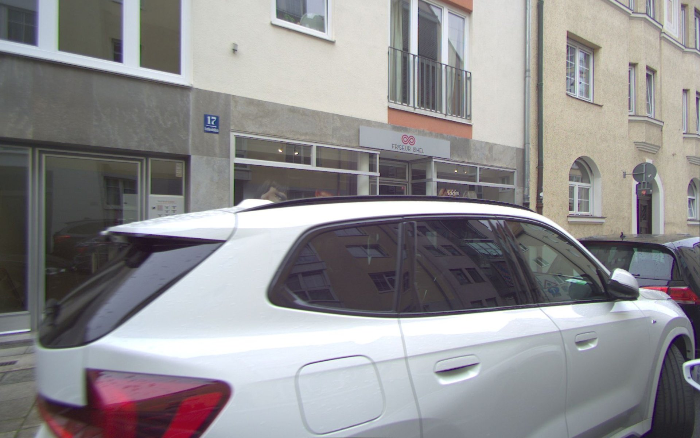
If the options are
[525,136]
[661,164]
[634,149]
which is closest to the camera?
[525,136]

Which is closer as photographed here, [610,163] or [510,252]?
[510,252]

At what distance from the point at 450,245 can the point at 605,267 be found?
1311 millimetres

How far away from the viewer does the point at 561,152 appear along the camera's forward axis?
9.58 meters

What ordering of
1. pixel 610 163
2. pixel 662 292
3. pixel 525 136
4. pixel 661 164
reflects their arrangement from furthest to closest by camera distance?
pixel 661 164
pixel 610 163
pixel 525 136
pixel 662 292

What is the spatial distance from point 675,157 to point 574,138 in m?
7.03

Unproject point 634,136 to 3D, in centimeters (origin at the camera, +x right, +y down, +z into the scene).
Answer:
(912, -264, 1162)

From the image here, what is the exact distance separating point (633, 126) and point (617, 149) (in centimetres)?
107

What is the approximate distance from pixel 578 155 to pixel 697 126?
8.59 m

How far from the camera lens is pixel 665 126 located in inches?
515

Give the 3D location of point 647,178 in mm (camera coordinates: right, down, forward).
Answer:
(10263, -1444, 12486)

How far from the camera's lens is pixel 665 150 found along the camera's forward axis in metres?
13.1

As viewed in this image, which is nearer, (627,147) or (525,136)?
(525,136)

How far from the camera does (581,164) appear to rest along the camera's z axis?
34.8 ft

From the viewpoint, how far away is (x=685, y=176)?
1407 centimetres

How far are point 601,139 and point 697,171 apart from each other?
7895 mm

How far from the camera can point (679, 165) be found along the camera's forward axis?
45.0 feet

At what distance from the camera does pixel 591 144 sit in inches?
410

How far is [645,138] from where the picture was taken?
11.9 metres

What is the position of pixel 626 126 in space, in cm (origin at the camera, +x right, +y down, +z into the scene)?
(873, -291, 1146)

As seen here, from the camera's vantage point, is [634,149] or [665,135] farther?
[665,135]

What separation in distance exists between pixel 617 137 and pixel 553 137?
3.59 meters

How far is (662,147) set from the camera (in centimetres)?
1299
